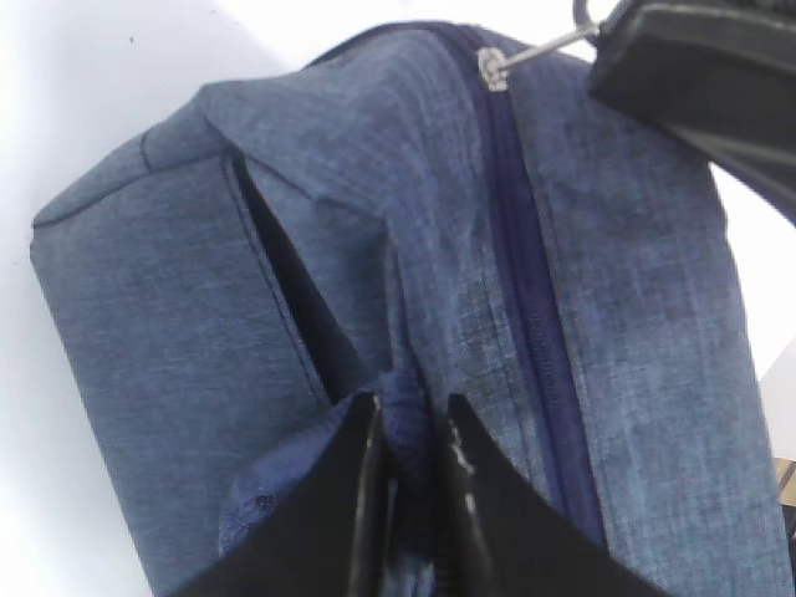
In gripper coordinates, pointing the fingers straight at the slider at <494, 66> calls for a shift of 1.8 cm to the right and 7.1 cm up.
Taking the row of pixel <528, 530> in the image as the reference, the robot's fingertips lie above it.
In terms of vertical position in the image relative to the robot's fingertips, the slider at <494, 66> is further up.
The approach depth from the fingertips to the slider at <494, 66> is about 4.1 cm.
